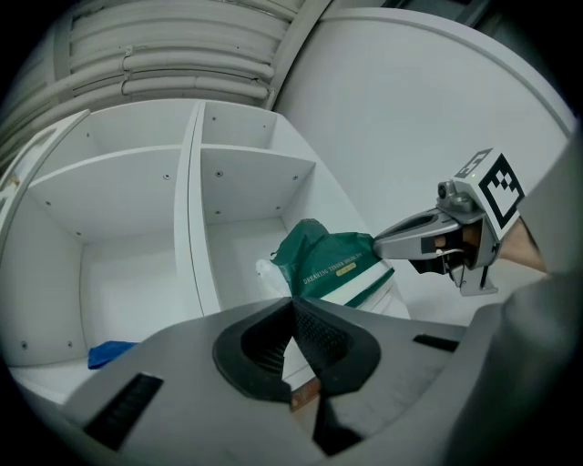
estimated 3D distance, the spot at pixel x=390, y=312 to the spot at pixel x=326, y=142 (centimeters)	79.4
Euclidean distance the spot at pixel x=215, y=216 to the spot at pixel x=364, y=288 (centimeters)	37.1
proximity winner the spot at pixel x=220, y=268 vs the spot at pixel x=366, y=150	spot at pixel x=220, y=268
